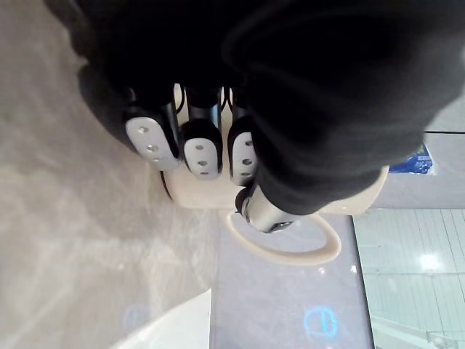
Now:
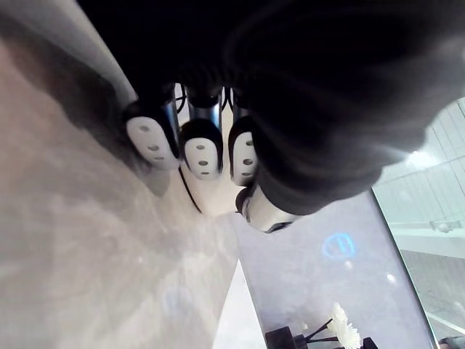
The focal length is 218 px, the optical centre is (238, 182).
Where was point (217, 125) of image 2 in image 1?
on the gripper
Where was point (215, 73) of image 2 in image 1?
on the gripper
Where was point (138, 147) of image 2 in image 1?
on the gripper
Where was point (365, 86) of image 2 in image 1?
on the gripper
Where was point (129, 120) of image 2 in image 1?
on the gripper
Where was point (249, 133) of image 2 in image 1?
on the gripper
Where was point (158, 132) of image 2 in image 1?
on the gripper
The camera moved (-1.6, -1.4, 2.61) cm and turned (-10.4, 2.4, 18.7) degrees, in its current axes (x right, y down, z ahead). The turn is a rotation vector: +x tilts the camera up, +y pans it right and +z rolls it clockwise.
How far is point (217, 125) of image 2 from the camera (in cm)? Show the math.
Same point in image 1: it moves with the camera, so can't triangulate
Depth ≈ 10.5 cm
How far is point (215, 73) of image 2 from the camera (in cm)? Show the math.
Same point in image 1: it moves with the camera, so can't triangulate
Depth ≈ 6.5 cm
